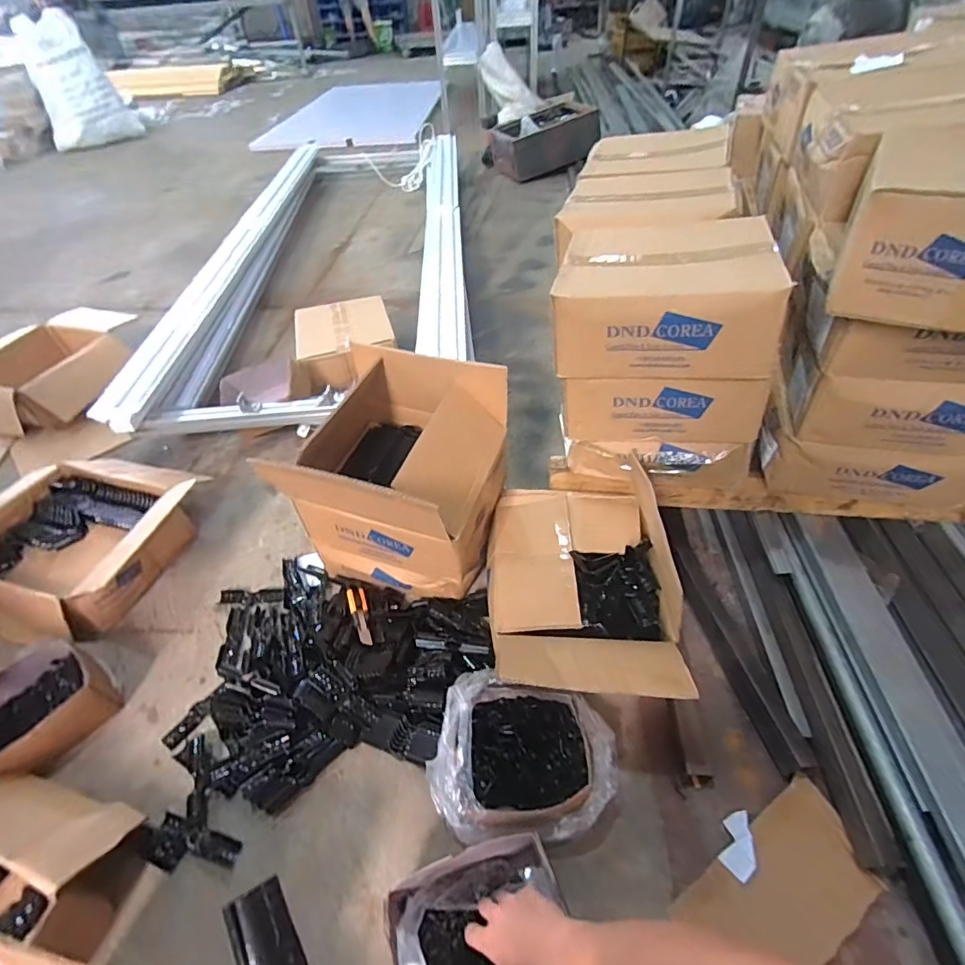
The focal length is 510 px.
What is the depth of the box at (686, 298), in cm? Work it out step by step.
Edges: (550, 298), (789, 298)
Physical span ≈ 38.4 cm
Apparent span = 789 - 550 = 239 px
Distance = focal length · physical span / apparent span = 510 · 38.4 / 239 = 81.9 cm
